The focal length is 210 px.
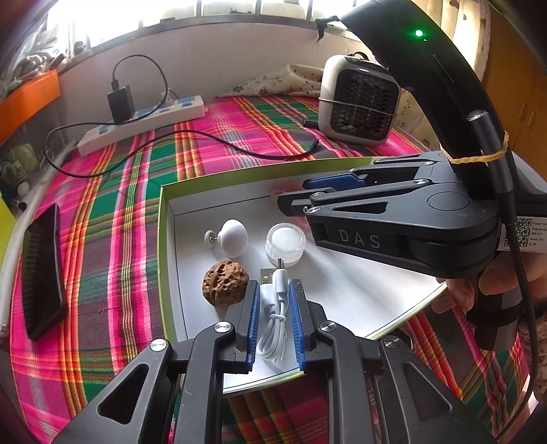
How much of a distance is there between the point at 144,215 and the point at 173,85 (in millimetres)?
391

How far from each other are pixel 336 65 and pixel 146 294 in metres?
0.319

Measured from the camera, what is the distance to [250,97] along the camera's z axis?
0.401 metres

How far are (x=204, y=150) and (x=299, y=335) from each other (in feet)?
0.783

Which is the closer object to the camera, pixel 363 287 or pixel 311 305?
pixel 311 305

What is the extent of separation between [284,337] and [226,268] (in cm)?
5.3

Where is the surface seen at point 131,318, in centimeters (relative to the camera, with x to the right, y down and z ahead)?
(-9.9, 6.0, 11.4)

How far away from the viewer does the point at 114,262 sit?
0.138m

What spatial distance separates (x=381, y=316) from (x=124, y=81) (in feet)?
1.984

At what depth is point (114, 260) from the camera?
0.459ft

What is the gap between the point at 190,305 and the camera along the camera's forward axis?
0.125m

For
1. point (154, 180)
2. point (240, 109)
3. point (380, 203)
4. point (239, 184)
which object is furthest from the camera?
point (240, 109)

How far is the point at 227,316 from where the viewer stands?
88 millimetres

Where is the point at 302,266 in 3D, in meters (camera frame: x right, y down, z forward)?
(0.021, 0.025, 0.151)

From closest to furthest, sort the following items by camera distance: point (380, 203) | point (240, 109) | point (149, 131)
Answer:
point (380, 203) < point (149, 131) < point (240, 109)

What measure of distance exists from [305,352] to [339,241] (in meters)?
0.049

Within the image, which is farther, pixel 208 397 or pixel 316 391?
pixel 316 391

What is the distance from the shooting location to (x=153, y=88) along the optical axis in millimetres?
344

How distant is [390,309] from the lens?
13.1 cm

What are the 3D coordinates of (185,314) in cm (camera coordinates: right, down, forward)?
(-5.6, 5.3, 12.0)

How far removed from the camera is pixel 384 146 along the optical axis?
0.991ft

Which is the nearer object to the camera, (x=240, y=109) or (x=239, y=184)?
(x=239, y=184)

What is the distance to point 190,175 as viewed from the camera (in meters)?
0.203
